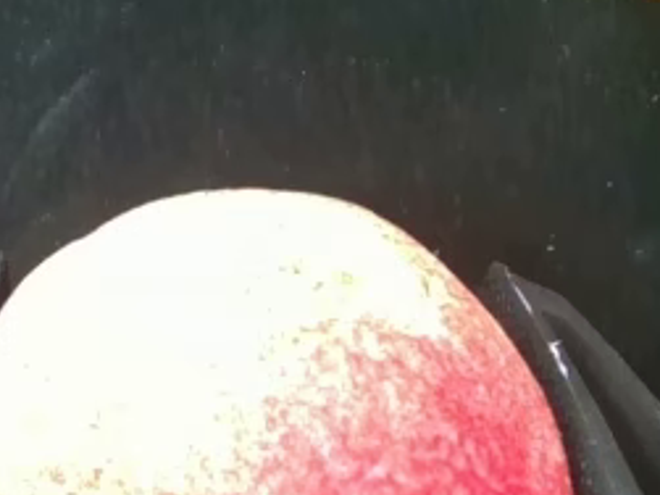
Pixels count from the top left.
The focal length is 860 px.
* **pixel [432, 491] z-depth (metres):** 0.08
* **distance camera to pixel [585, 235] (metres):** 0.15
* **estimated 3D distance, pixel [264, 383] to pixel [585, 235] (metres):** 0.08
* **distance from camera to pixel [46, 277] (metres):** 0.09
